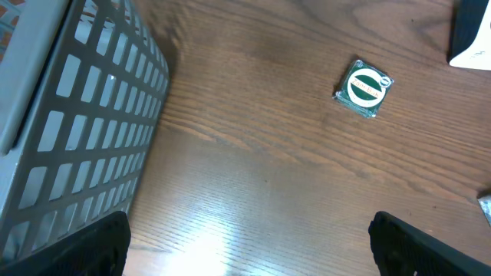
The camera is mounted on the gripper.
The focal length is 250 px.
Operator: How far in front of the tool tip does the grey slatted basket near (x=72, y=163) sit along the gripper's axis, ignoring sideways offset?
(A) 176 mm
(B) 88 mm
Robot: B
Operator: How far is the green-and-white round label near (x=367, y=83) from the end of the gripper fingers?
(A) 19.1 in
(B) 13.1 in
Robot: B
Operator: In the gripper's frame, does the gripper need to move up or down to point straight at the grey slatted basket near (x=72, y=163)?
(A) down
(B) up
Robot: A
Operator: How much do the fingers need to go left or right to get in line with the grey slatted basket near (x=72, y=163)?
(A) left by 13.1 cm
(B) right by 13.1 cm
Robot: A
